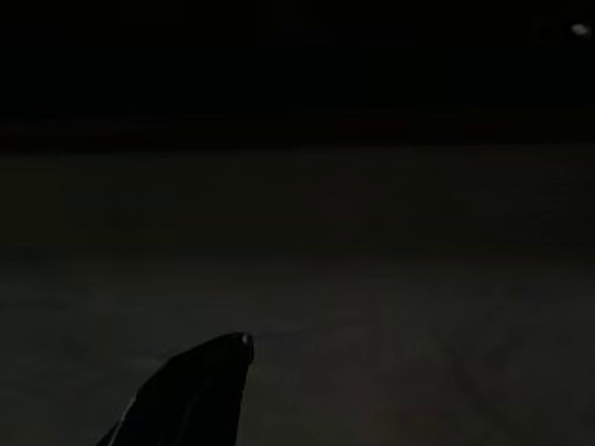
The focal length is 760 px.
Q: Of the point at 196,249 and the point at 321,163, which lies nearer to the camera?
A) the point at 321,163
B) the point at 196,249
A: A
Q: How far away does the point at 276,260 sit from the point where this was shot?
A) 4.7 inches
B) 9.1 inches
A: B
Q: I want to know how far the point at 237,181 is from the camera.
A) 12.2 inches
B) 17.5 inches
C) 5.9 inches
D) 8.4 inches
A: D
Q: Estimate the camera's range to the point at 88,204.
A) 32.1 inches
B) 17.2 inches
C) 9.2 inches
A: C
Q: In this picture, how far from the camera is the point at 81,165?
A) 8.8 inches
B) 19.3 inches
A: A
